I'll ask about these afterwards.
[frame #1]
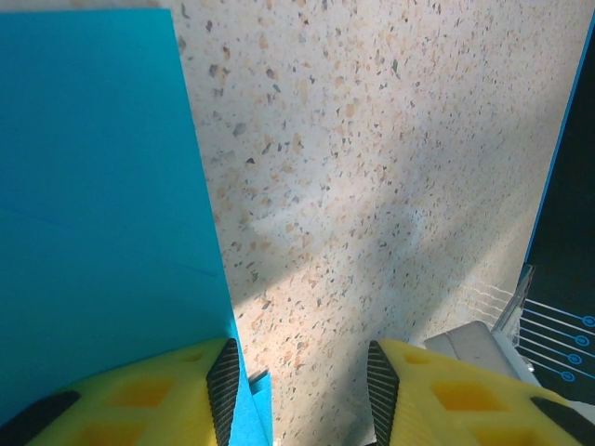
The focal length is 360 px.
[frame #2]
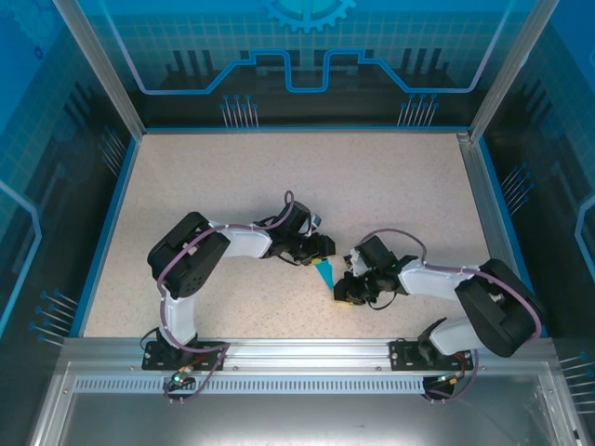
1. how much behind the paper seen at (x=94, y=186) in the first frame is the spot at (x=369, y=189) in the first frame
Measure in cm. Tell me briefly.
7.0 cm.
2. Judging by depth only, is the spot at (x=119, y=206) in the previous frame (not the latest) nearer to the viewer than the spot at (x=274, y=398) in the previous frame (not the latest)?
yes
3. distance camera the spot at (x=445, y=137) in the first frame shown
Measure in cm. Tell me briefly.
16.9 cm, roughly.
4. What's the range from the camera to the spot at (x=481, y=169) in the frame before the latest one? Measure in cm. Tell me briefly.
Approximately 22.5 cm.
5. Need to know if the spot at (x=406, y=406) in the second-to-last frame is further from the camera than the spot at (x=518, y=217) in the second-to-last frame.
no
